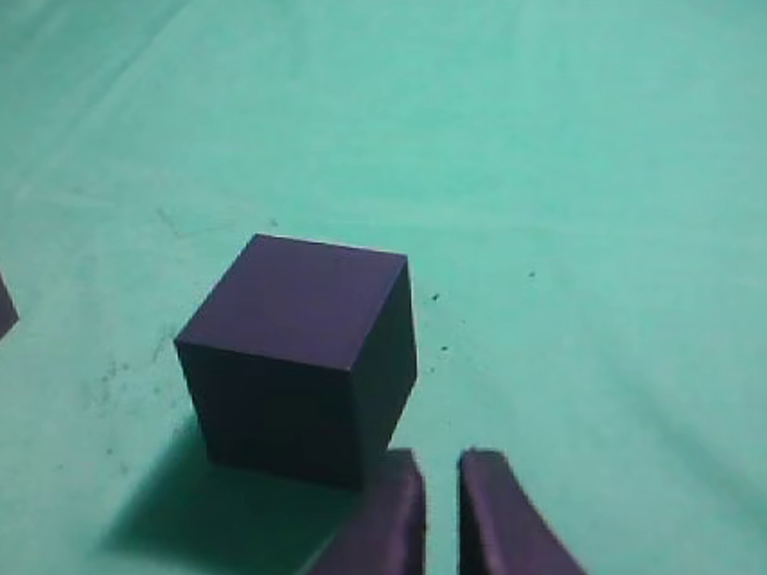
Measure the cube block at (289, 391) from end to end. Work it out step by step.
Physical span ≈ 7.3 cm
Edges: (277, 475), (313, 242)
Span in pixels = √((313 − 277)² + (475 − 242)²) = 236 px
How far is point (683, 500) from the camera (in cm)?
26.2
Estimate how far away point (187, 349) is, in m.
0.251
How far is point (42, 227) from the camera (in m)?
0.391
